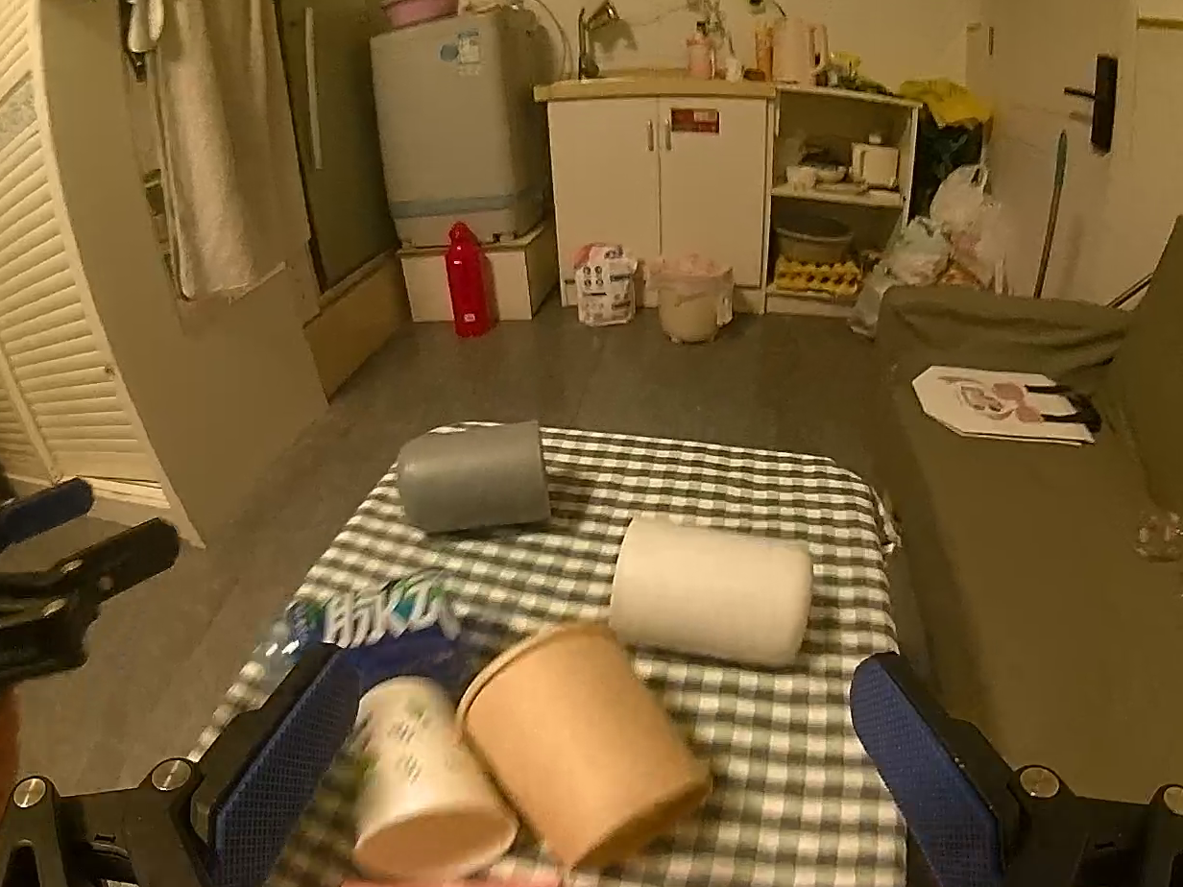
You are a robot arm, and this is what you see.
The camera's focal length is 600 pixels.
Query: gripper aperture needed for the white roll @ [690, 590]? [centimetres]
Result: 6.7 cm.
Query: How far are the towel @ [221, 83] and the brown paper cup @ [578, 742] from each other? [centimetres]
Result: 143.5 cm.
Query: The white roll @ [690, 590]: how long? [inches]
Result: 4.0 in.
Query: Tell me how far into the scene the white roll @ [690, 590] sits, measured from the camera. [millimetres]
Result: 296 mm.
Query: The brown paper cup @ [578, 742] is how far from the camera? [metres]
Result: 0.215 m.
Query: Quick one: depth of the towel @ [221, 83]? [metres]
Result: 0.870 m.
